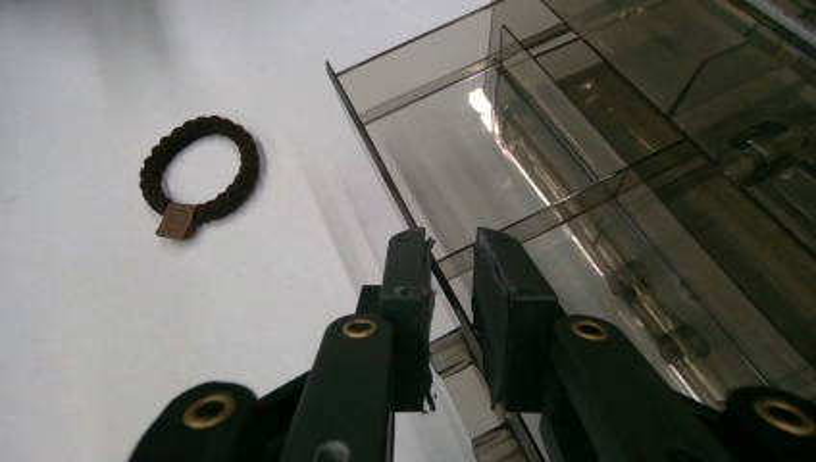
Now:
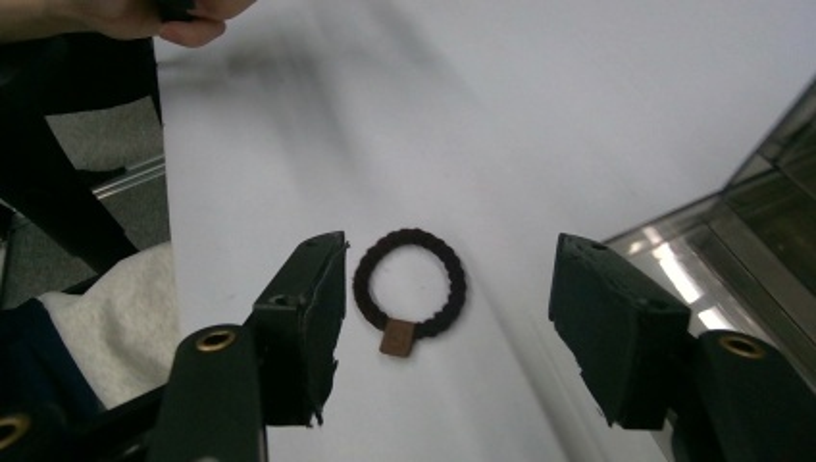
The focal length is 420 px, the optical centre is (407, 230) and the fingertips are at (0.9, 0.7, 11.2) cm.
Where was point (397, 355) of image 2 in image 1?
[174, 237]
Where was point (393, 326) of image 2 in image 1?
[173, 209]
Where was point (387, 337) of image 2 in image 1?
[166, 221]
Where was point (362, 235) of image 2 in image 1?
[160, 127]
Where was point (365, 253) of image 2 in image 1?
[158, 142]
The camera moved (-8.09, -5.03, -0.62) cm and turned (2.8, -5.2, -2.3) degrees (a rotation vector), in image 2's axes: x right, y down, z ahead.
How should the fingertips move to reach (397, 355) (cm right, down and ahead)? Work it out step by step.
Same point in image 1: (174, 237)
Lens distortion: small
With the camera's turn undone = (174, 237) rotated by (-2.8, 5.2, 2.3) degrees = (221, 249)
Disparity in x = 221 - 397 = -176 px
Pixels from centre = 221 - 407 = -186 px
Depth = (focal length × move right - pixels from centre × move ahead) / disparity = (420 × (-8.09) - (-186) × (-0.62)) / (-176) = (-3397.8 - 115.32) / (-176) = -3513.12 / (-176) = 20.0 cm
Right of the camera = (x - centre x) × depth / focal length = (397 - 407) × 20.0 / 420 = -0.5 cm
Down from the camera = (y - centre y) × depth / focal length = (355 - 230) × 20.0 / 420 = 6.0 cm
From the fingertips = (right, down, depth) - fingertips = (-0.5, 6.0, 20.0) - (0.9, 0.7, 11.2) = (-1.4, 5.3, 8.8) cm
Would closing now pinch that exact spot? no
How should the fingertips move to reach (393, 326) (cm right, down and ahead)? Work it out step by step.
Same point in image 1: (173, 209)
Lens distortion: small
With the camera's turn undone = (173, 209) rotated by (-2.8, 5.2, 2.3) degrees = (222, 222)
Disparity in x = 222 - 393 = -171 px
Pixels from centre = 222 - 407 = -185 px
Depth = (focal length × move right - pixels from centre × move ahead) / disparity = (420 × (-8.09) - (-185) × (-0.62)) / (-171) = (-3397.8 - 114.7) / (-171) = -3512.5 / (-171) = 20.5 cm
Right of the camera = (x - centre x) × depth / focal length = (393 - 407) × 20.5 / 420 = -0.7 cm
Down from the camera = (y - centre y) × depth / focal length = (326 - 230) × 20.5 / 420 = 4.7 cm
From the fingertips = (right, down, depth) - fingertips = (-0.7, 4.7, 20.5) - (0.9, 0.7, 11.2) = (-1.6, 4.0, 9.3) cm
Would closing now pinch that exact spot? no
